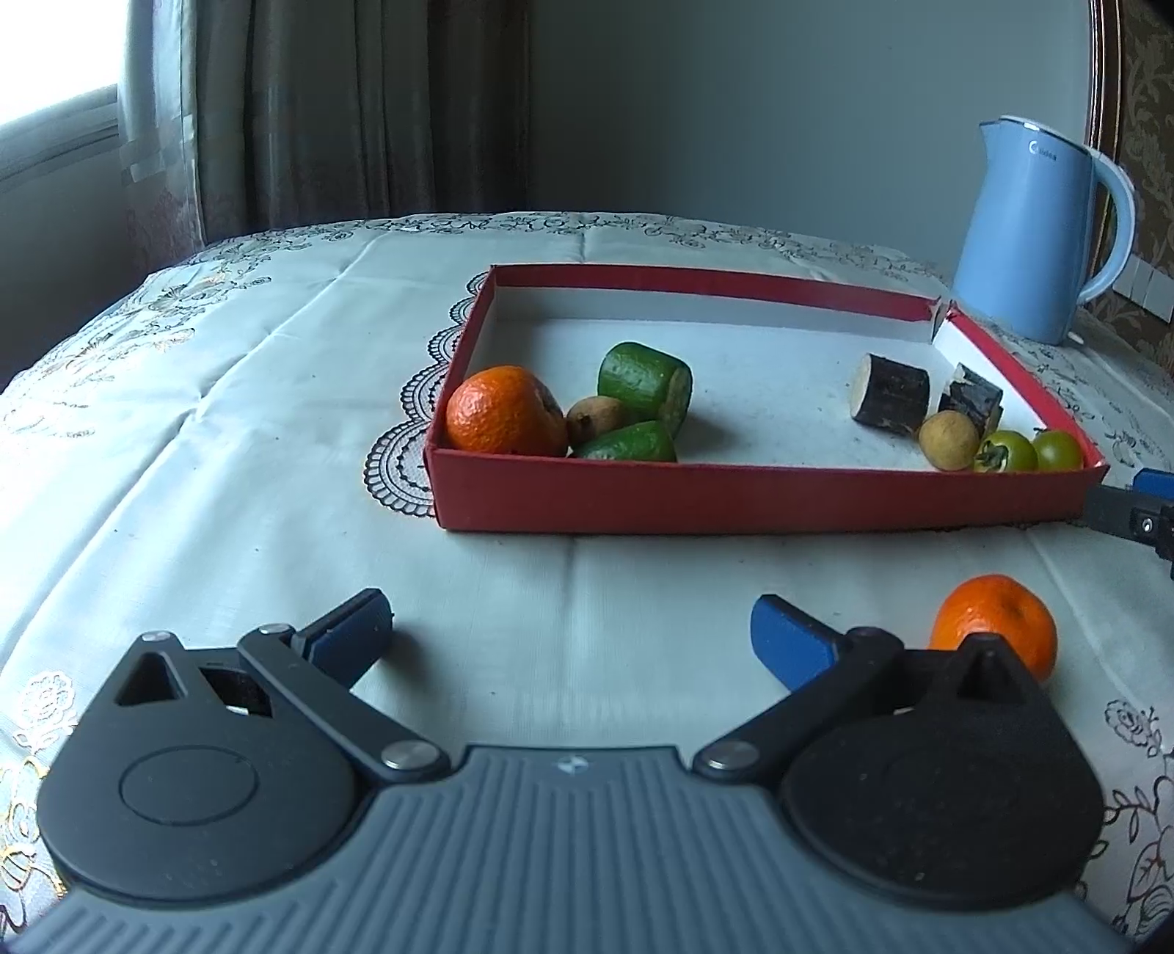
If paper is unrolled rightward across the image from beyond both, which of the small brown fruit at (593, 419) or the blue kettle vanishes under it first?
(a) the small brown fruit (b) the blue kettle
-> (a) the small brown fruit
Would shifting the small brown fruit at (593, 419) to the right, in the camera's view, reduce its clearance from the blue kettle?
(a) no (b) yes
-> (b) yes
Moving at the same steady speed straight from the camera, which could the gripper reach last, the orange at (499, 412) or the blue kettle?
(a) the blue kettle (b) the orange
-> (a) the blue kettle
